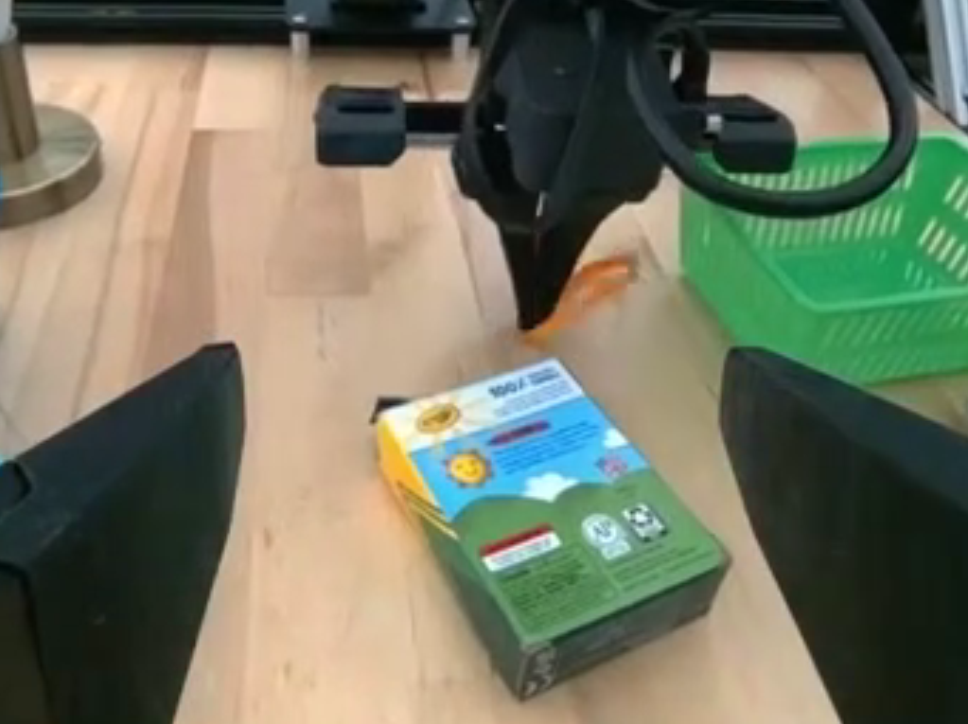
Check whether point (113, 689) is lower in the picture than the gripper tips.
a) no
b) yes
b

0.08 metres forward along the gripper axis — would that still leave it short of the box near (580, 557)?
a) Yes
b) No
a

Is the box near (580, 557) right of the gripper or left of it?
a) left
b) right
b

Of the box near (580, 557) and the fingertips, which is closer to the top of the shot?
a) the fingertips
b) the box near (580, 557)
a

